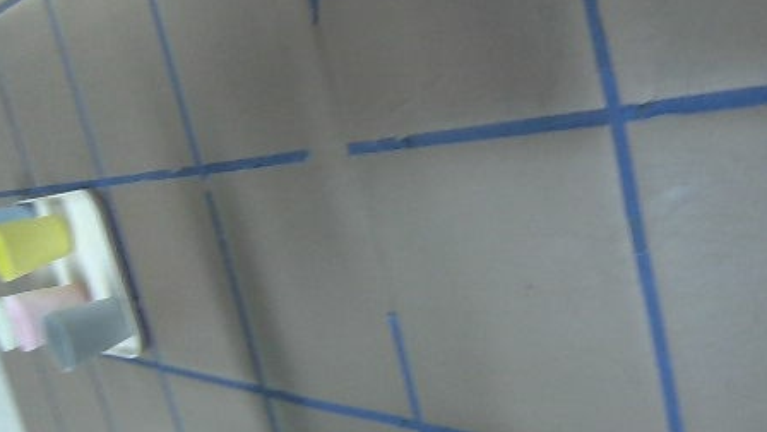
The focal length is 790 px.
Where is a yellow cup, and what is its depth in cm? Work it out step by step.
Position in the image: (24, 246)
Edge pixels: (21, 220), (37, 268)
Size in pixels = √((37 - 21)² + (268 - 220)²) = 51 px
Real size ≈ 6.4 cm
Distance = focal length · real size / size in pixels = 790 · 6.4 / 51 = 99.1 cm
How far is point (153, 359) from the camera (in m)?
0.990
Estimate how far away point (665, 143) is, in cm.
44.0
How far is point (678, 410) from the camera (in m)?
0.481
